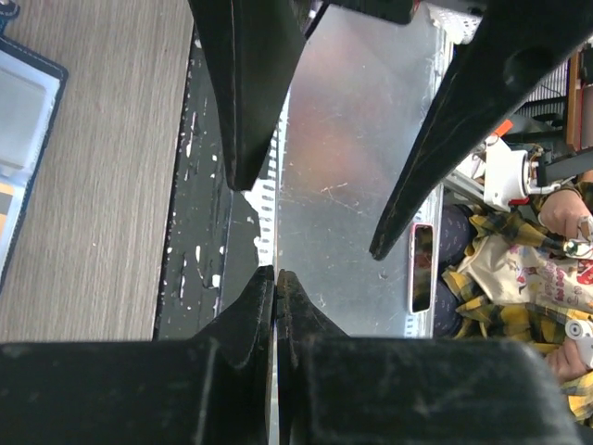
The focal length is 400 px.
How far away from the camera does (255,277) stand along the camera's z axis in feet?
0.416

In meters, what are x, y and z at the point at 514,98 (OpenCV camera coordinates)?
(0.047, -0.026, 0.087)

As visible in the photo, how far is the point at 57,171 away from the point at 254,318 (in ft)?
0.795

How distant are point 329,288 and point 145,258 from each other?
26.0cm

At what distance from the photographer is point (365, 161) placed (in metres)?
0.577

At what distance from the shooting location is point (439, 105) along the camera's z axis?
0.314 feet

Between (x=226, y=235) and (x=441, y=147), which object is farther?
(x=226, y=235)

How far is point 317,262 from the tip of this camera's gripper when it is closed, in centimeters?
34.9

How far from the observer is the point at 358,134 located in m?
0.560

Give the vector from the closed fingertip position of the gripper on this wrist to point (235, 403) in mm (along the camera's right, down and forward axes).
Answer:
(2, 5, -97)

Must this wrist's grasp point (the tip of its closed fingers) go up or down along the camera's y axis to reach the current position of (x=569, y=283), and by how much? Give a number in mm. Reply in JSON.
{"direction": "down", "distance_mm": 131}

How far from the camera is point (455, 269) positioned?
1197mm

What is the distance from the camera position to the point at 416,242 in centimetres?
70.4

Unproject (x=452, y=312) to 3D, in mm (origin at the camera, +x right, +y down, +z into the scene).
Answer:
(454, 264, 1183)

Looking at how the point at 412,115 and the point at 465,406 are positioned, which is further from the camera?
the point at 412,115

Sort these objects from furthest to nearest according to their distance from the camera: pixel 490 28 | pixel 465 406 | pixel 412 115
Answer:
pixel 412 115
pixel 490 28
pixel 465 406

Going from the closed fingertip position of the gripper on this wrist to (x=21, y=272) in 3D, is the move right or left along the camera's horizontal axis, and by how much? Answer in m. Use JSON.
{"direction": "left", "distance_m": 0.170}

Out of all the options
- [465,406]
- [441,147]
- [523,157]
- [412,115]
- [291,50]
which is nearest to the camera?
[465,406]

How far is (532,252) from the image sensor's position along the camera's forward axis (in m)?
1.067

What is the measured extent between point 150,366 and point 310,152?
1.504 ft

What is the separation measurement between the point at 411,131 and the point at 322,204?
28.3cm

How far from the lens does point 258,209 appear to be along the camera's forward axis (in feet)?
1.355

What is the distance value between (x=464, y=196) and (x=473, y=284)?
35.7cm

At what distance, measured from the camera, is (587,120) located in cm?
249.7

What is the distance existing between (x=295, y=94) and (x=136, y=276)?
26.7 centimetres

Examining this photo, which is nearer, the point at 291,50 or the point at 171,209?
the point at 291,50

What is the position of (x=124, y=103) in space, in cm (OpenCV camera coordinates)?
(-13.3, -9.2, 30.4)
